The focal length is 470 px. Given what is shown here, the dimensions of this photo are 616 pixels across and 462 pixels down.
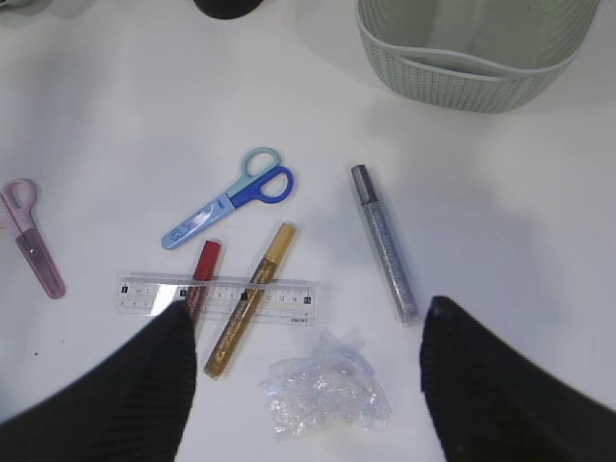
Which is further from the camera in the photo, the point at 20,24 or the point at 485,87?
the point at 20,24

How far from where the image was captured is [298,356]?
1.182 ft

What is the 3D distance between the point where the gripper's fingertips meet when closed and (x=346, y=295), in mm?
249

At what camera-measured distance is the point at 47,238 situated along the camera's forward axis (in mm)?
426

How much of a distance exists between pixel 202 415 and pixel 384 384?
5.53 inches

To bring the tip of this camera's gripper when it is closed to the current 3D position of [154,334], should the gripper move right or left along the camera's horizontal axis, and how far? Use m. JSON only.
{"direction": "left", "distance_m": 0.031}

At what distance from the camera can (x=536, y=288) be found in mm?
342

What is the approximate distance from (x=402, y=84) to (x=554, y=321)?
20.4 centimetres

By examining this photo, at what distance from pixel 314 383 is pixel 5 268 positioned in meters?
0.295

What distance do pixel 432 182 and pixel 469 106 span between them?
0.064m

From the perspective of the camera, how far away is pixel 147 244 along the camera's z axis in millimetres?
406

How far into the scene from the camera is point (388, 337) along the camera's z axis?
13.87 inches

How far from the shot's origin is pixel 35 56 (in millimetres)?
481

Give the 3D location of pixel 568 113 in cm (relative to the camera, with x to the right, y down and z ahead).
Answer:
(20.0, -7.7, 36.9)

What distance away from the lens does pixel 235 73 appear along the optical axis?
43.3 cm

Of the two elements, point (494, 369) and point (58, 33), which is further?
point (58, 33)

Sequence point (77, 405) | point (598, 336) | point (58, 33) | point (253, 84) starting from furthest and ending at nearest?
point (58, 33) > point (253, 84) > point (598, 336) > point (77, 405)

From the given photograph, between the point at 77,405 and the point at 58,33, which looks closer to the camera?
the point at 77,405

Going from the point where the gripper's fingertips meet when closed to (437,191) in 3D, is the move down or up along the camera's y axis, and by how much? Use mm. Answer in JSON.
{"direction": "up", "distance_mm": 42}

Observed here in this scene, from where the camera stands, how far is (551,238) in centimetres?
34.9

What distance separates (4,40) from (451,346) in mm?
565

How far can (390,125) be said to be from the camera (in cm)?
39.3

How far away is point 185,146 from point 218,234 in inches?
3.49

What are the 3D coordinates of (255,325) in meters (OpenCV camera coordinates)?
(-0.043, 0.089, 0.372)

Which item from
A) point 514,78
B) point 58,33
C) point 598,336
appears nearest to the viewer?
point 514,78

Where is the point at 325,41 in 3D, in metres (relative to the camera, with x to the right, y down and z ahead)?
(0.014, -0.153, 0.425)

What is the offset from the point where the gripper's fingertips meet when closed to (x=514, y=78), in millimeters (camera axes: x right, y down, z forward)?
(128, -109, 175)
